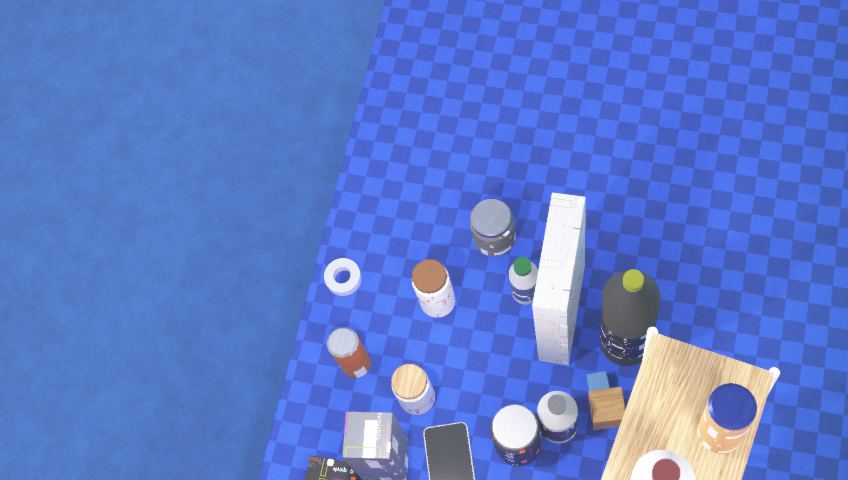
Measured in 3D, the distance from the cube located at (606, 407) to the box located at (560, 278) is twenty-eight centimetres.
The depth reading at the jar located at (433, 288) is one hundred ninety-five centimetres.
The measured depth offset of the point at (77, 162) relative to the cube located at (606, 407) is one hundred thirty-three centimetres.
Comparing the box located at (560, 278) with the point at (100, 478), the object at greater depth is the point at (100, 478).
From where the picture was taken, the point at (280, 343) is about two hundred ninety-seven centimetres away.
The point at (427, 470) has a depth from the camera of one hundred ninety-seven centimetres.
